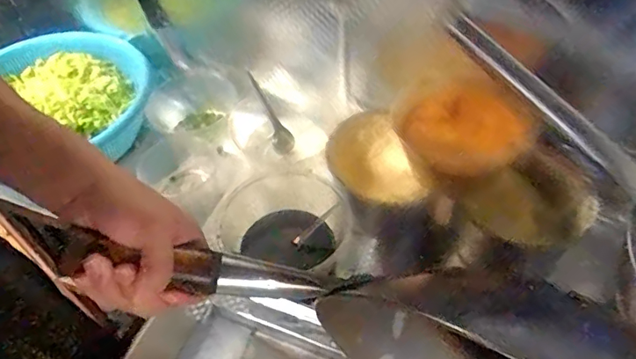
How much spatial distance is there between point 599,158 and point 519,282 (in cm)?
17.5

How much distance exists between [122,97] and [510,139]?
0.648 meters

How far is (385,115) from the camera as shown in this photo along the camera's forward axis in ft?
2.452

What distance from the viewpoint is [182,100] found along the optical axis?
901mm

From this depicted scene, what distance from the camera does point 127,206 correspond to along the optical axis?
14.22 inches

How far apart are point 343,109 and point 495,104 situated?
254mm

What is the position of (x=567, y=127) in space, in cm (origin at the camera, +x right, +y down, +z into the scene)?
(29.7, -6.2, 58.5)

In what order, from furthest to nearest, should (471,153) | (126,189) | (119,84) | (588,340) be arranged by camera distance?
(119,84) > (471,153) > (588,340) > (126,189)

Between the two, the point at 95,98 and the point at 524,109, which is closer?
the point at 524,109

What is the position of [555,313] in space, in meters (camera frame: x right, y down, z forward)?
(0.274, 0.155, 0.568)

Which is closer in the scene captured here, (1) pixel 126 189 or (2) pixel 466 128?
(1) pixel 126 189

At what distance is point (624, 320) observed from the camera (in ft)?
1.691

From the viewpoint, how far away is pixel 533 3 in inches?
23.17

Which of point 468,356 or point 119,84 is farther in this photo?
point 119,84

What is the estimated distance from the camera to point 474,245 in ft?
2.054

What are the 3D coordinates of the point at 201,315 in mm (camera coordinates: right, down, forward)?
(-161, 187, 679)

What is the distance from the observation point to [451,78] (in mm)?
645

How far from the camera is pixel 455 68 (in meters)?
0.636

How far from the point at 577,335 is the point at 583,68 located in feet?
1.282

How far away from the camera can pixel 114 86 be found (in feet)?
2.871

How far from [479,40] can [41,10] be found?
2.575ft

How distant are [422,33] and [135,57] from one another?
0.506m

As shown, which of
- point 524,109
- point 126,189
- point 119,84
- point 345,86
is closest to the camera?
point 126,189
